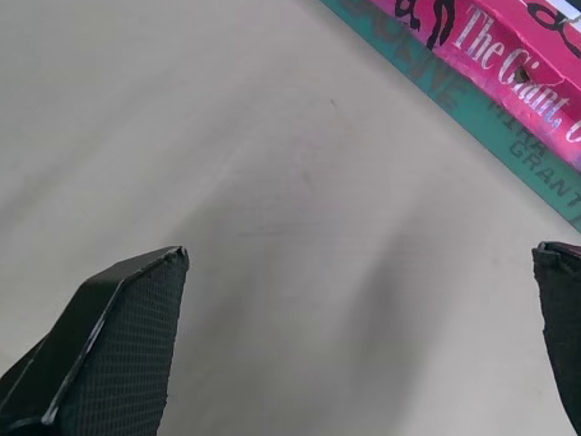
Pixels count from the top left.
Is the surface at (273, 205) nearer to the point the photo was taken from than the thinner teal book at (512, 147)?
yes

What is the distance between the camera and the surface at (395, 282)?
Depth: 17.1 cm.

How far would I have to move to get from the thinner teal book at (512, 147) to the surface at (273, 205) in a straight line?
About 10.4 cm, straight-line.

